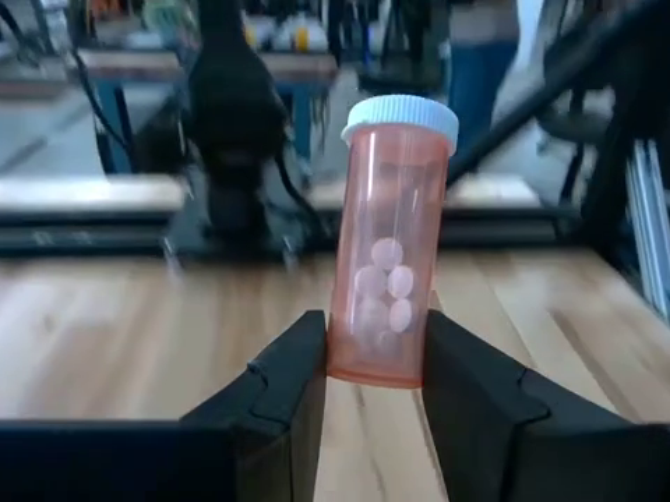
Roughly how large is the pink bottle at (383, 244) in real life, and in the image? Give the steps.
Real span ~ 6.8 cm
Edge pixels: (363, 382), (405, 96)
Span in pixels = sqrt((405 - 363)**2 + (382 - 96)**2) = 289 px
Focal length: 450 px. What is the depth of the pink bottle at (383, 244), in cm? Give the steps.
Depth = focal length * real span / span in pixels = 450 * 6.8 / 289 = 10.6 cm
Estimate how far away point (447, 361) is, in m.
0.083
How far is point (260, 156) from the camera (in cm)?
40.1
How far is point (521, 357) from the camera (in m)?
0.330
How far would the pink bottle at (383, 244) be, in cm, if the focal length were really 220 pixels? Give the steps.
Depth = focal length * real span / span in pixels = 220 * 6.8 / 289 = 5.2 cm
